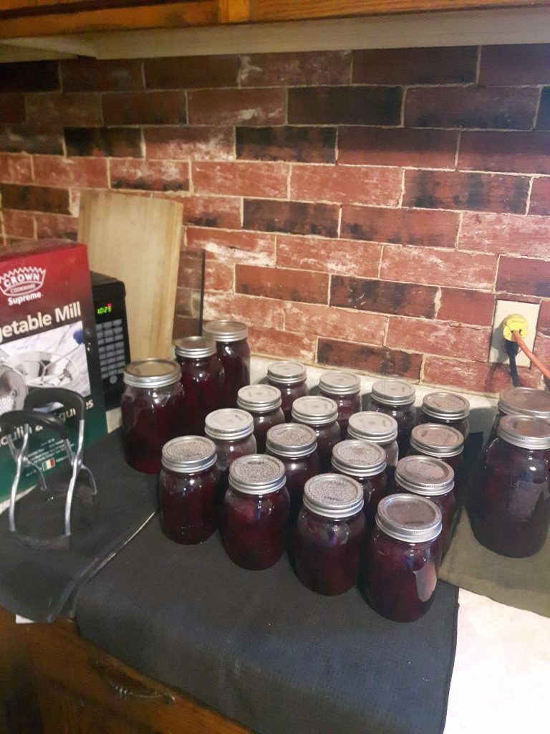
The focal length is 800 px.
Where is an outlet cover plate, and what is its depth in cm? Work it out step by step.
Location: (498, 330)
Opposite edges: (502, 362), (521, 301)
Size in the image = √((521 - 502)² + (362 - 301)²) = 64 px
True size ≈ 9.7 cm
Distance = focal length · true size / size in the image = 800 · 9.7 / 64 = 121.2 cm
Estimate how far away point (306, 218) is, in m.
1.296
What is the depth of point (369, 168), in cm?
123.0
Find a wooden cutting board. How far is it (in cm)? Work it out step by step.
Location: (137, 260)
Opposite edges: (117, 193), (165, 355)
Size in the image = √((165 - 117)² + (355 - 193)²) = 169 px
True size ≈ 29.3 cm
Distance = focal length · true size / size in the image = 800 · 29.3 / 169 = 138.7 cm
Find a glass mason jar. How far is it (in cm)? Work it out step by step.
Location: (403, 557)
Opposite edges: (394, 620), (412, 495)
Size in the image = √((412 - 394)² + (620 - 495)²) = 126 px
True size ≈ 14.6 cm
Distance = focal length · true size / size in the image = 800 · 14.6 / 126 = 92.7 cm
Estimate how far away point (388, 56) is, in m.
1.171
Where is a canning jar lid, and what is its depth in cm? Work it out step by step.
Location: (408, 518)
Opposite edges: (376, 511), (440, 525)
Size in the image = √((440 - 376)² + (525 - 511)²) = 66 px
True size ≈ 7.7 cm
Distance = focal length · true size / size in the image = 800 · 7.7 / 66 = 93.3 cm
